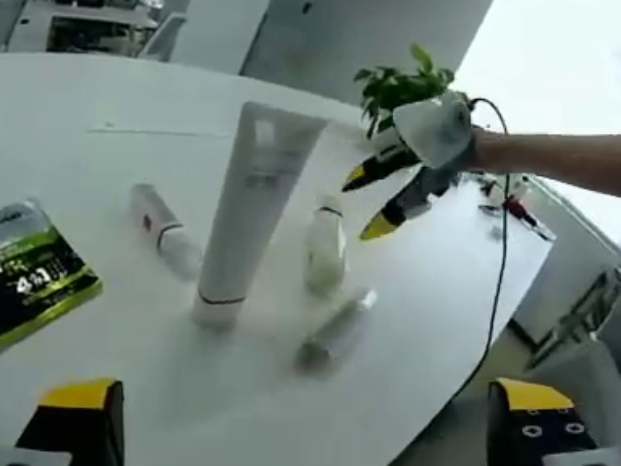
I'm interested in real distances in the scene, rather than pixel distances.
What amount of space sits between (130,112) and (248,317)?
49.2cm

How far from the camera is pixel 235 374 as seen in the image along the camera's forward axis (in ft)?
0.820

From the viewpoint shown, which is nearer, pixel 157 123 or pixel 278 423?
pixel 278 423

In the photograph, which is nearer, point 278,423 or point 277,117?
point 277,117

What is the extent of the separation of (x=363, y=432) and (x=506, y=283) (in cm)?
53.5

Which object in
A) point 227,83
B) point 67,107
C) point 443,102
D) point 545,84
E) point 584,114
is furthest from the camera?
point 545,84

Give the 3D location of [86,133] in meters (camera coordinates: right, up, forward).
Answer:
(-0.352, 0.156, 0.437)

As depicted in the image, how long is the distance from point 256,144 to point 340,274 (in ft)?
0.724

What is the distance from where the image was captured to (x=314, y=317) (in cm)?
34.0

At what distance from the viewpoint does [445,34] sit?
224.5 centimetres

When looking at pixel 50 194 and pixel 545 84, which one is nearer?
pixel 50 194

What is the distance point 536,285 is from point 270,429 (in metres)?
2.396

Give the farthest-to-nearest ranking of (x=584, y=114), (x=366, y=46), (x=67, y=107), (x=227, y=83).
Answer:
1. (x=366, y=46)
2. (x=584, y=114)
3. (x=227, y=83)
4. (x=67, y=107)

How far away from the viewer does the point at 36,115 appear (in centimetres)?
41.4

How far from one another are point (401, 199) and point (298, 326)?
0.188 metres

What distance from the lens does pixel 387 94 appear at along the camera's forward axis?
38.48 inches

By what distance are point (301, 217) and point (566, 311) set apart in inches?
90.26

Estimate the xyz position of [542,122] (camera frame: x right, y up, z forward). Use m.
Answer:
(1.608, 0.763, 1.878)

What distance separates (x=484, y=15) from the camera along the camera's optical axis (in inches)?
78.57

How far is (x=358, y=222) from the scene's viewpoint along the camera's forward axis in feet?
1.845

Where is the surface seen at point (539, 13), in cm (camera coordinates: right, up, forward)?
(169.1, 160.9, 170.0)

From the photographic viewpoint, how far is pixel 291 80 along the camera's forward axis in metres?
3.338

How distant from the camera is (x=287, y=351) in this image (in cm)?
29.1
